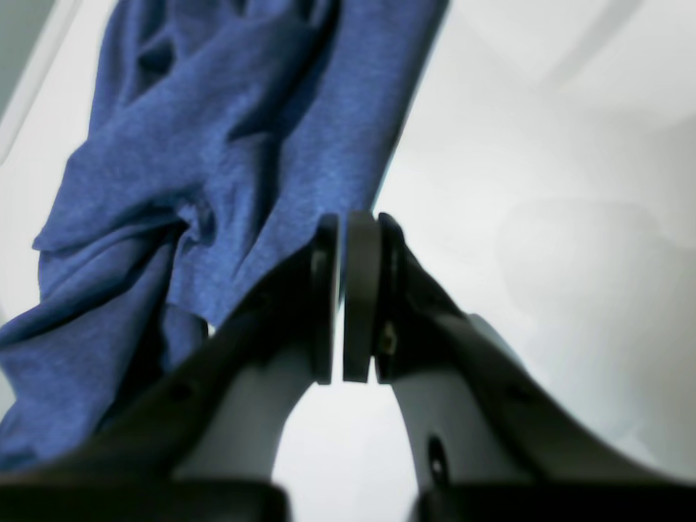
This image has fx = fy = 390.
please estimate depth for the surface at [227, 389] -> 64 millimeters
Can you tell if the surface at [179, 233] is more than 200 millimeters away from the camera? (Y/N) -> Y
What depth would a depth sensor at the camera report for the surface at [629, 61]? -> 148 millimeters
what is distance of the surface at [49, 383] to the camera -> 208 millimeters
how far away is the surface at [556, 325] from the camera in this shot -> 145 millimeters
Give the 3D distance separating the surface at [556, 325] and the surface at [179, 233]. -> 209 millimeters
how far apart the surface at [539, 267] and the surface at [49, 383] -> 246 millimeters
